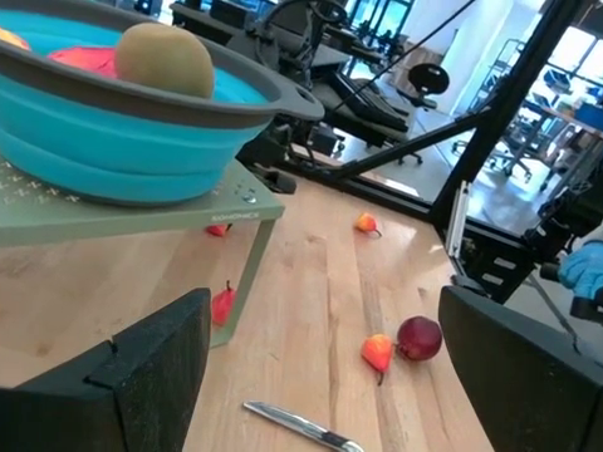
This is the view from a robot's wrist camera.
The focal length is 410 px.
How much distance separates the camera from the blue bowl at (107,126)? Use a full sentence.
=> Relative to the camera, the blue bowl at (107,126) sits at a depth of 0.177 meters.
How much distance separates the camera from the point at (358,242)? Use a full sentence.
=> Relative to the camera, the point at (358,242) sits at a depth of 0.647 meters.
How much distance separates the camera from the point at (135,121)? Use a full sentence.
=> Relative to the camera, the point at (135,121) sits at a depth of 0.177 meters.
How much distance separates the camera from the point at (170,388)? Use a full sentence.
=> Relative to the camera, the point at (170,388) sits at a depth of 0.077 meters.
